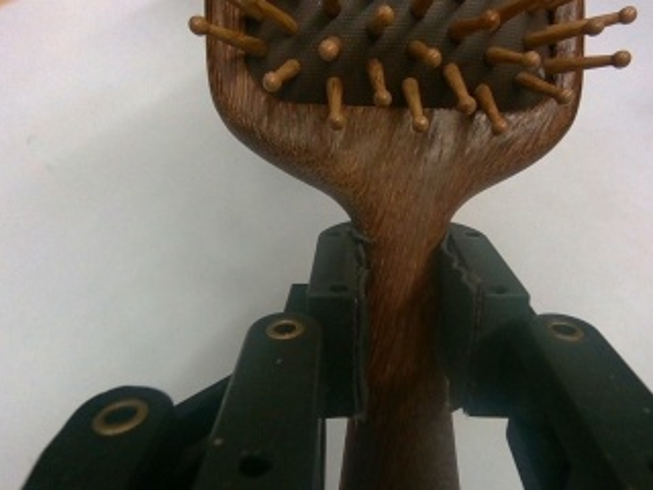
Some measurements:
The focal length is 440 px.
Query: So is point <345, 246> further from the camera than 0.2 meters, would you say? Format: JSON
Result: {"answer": false}
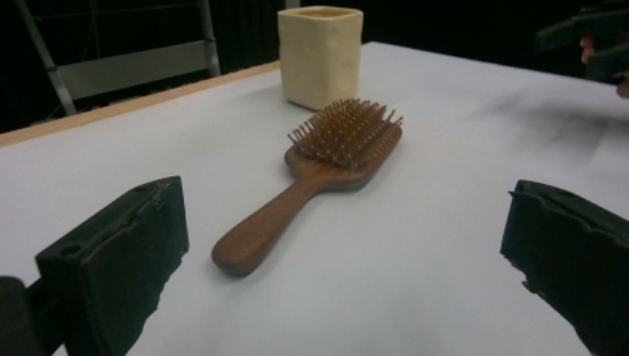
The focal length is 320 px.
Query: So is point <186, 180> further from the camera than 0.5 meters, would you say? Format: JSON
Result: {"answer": false}
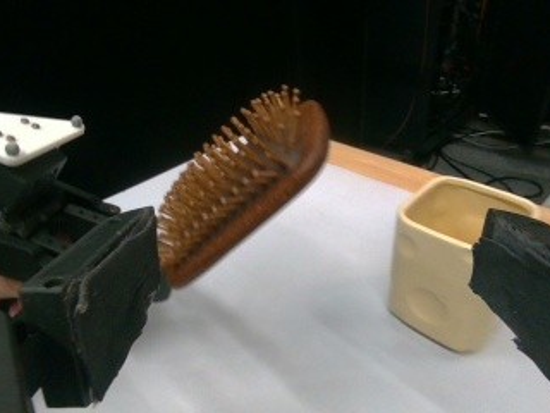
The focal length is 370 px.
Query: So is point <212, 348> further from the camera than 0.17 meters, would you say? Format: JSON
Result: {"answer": true}
